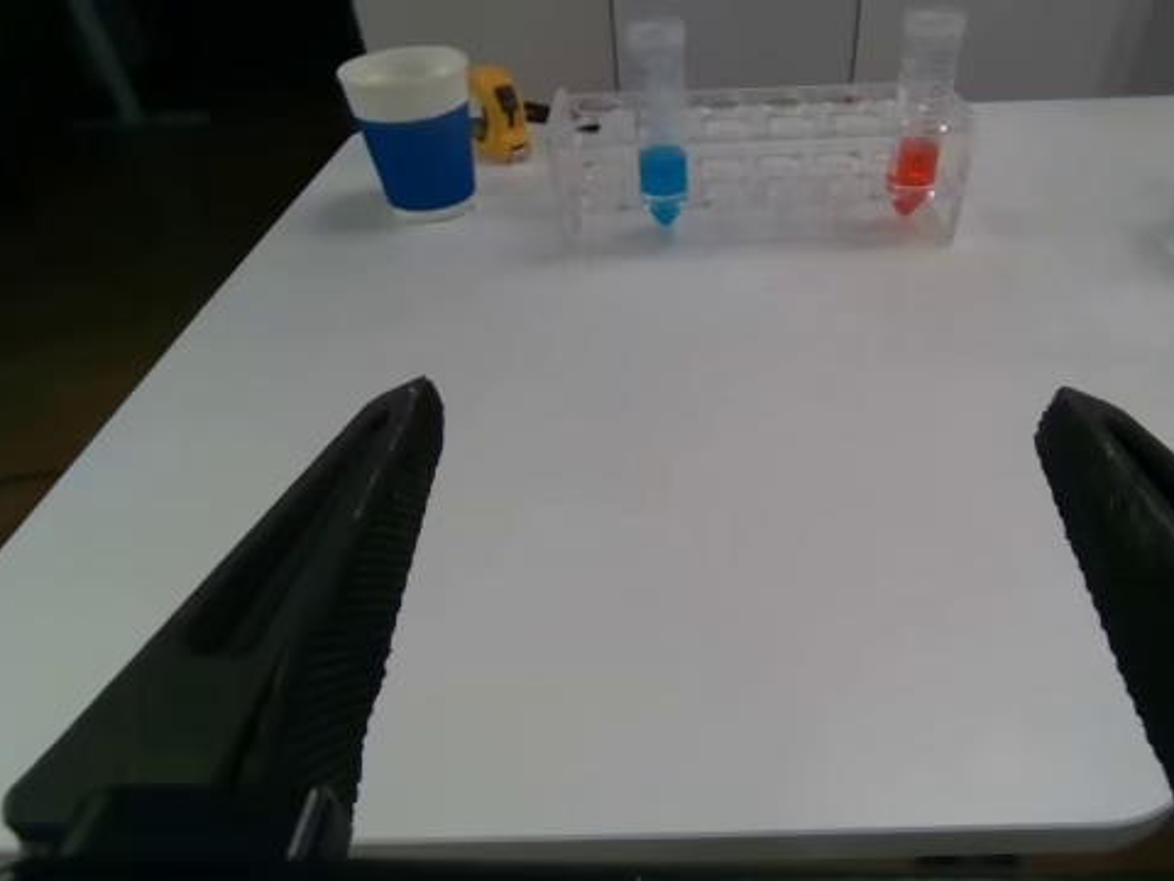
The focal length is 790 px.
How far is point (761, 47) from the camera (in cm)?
128.9
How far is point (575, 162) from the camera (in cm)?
44.5
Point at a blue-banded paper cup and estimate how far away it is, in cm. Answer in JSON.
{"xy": [404, 84], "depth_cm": 45.7}
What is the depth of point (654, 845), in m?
0.21
